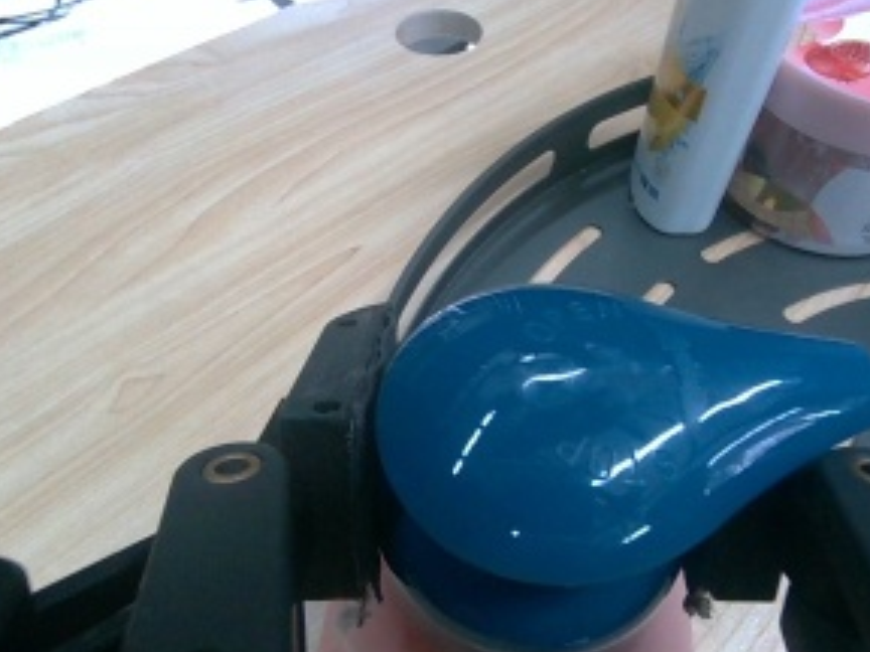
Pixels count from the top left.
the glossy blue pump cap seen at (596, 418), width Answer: It measures about 0.046 m.
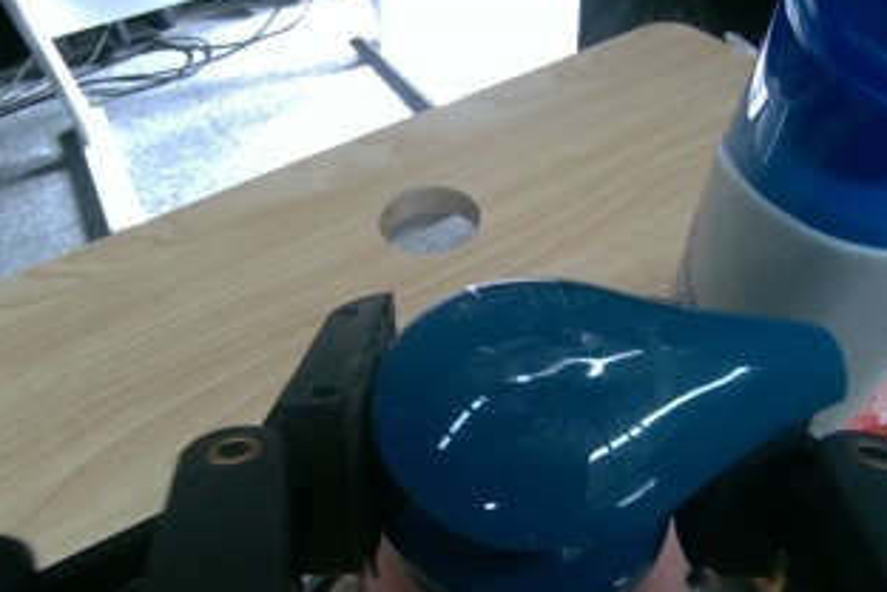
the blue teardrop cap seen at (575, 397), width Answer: It measures about 0.030 m.
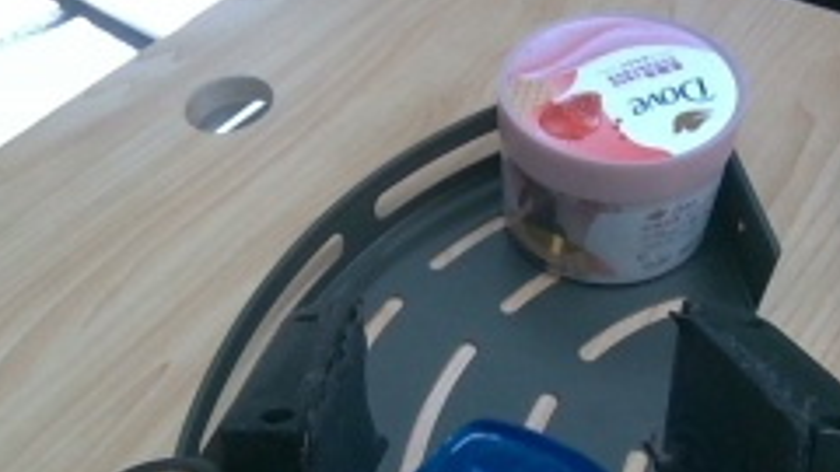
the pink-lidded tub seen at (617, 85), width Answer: It measures about 0.084 m.
